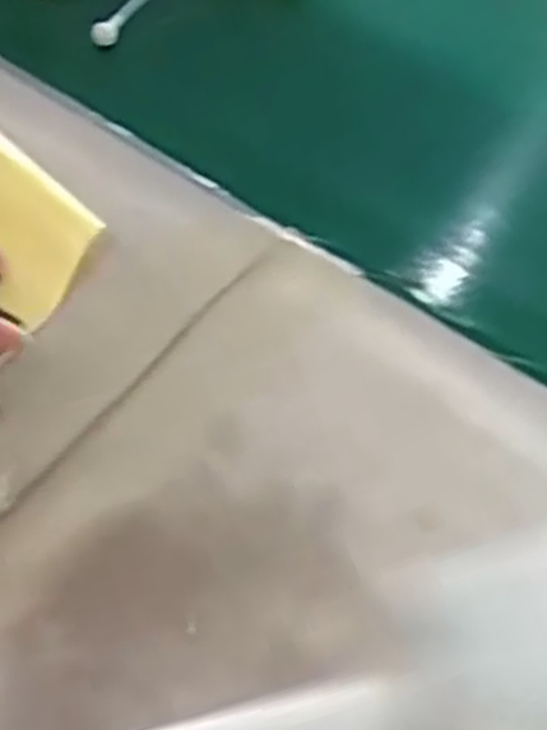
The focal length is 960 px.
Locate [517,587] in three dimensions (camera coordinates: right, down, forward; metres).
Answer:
(0.052, 0.048, 0.219)

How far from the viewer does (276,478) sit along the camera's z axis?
42.2 cm

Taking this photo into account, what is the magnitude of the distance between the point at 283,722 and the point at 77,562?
17.4 cm

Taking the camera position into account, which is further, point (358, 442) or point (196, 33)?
point (196, 33)

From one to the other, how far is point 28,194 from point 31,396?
10.3 cm

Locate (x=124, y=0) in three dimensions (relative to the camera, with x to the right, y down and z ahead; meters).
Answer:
(-0.097, -0.236, 0.604)

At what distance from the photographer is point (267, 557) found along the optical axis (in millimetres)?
406

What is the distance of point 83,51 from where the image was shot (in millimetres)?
614

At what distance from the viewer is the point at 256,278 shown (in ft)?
1.57

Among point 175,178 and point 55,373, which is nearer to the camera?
point 55,373

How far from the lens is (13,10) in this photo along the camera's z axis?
0.63 m

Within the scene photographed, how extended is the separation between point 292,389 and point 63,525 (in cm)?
12.1

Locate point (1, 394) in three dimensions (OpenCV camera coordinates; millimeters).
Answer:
(-129, 14, 444)

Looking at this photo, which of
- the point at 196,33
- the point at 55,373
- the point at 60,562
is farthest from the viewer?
the point at 196,33

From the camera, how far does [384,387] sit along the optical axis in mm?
448

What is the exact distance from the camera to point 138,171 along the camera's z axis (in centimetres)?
51.6

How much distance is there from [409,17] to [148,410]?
0.37 meters

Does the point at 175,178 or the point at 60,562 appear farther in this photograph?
the point at 175,178

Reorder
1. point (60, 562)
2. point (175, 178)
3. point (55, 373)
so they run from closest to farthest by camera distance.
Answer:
point (60, 562) → point (55, 373) → point (175, 178)

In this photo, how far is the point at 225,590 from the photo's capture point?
1.313ft

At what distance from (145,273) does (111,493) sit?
0.12 meters

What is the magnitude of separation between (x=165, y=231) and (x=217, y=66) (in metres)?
0.19

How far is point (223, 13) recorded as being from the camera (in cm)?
63.2
